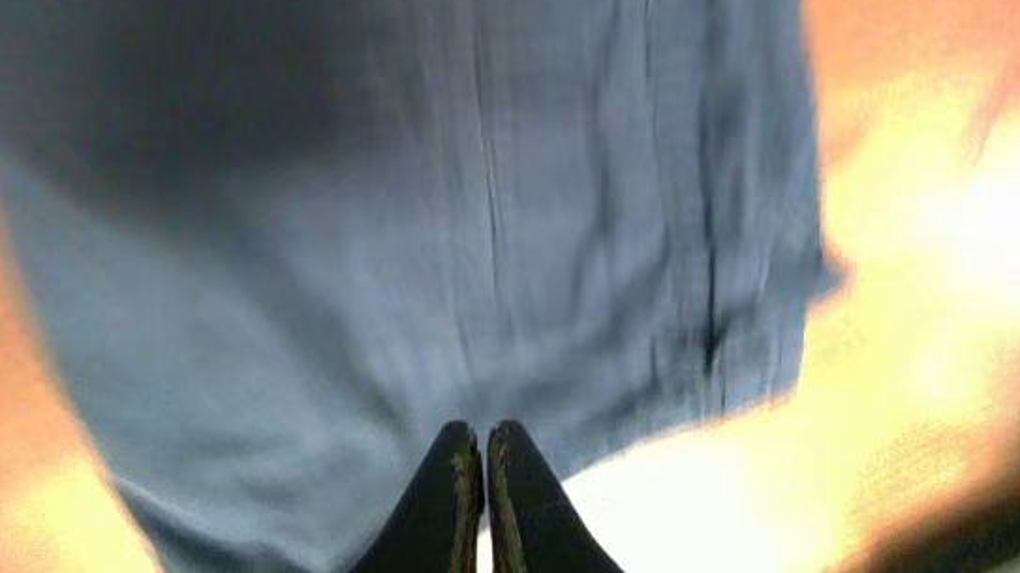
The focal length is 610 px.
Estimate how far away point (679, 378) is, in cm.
23.3
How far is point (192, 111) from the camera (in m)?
0.18
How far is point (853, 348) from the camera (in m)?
0.25
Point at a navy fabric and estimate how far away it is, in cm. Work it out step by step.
Pixel: (399, 132)
Edges: (12, 233), (818, 233)
Apparent size = 818 - 12 = 806 px
Actual size: about 27.2 cm
Depth = focal length * actual size / apparent size = 610 * 27.2 / 806 = 20.6 cm
